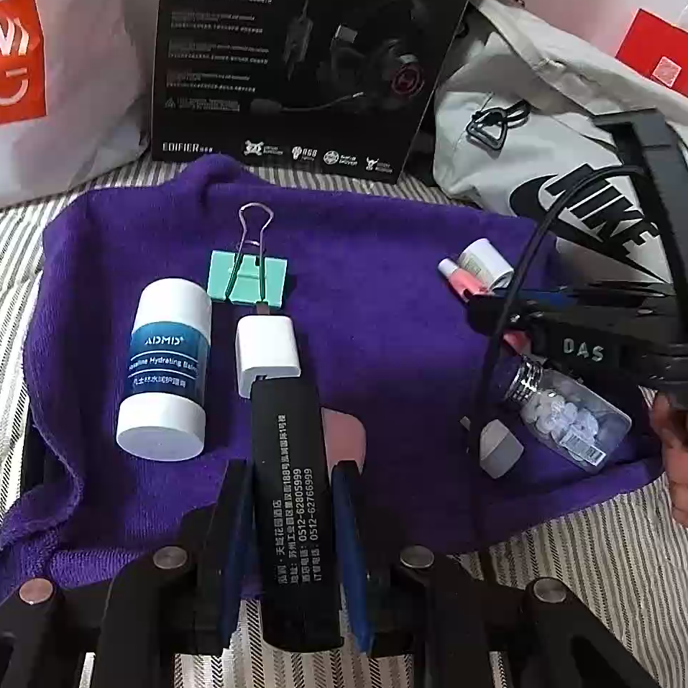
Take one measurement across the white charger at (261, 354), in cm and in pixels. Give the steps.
Real size ≈ 2.7 cm
Edges: (236, 357), (297, 352)
Size in pixels = √((297 − 236)² + (357 − 352)²) = 61 px
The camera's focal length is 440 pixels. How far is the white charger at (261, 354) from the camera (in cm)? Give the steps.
Distance = focal length × real size / size in pixels = 440 × 2.7 / 61 = 19.5 cm
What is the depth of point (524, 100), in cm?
27.4
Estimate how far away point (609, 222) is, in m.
0.261
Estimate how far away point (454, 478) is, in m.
0.201
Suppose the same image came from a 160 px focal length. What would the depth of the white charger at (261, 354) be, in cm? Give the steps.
Distance = focal length × real size / size in pixels = 160 × 2.7 / 61 = 7.1 cm
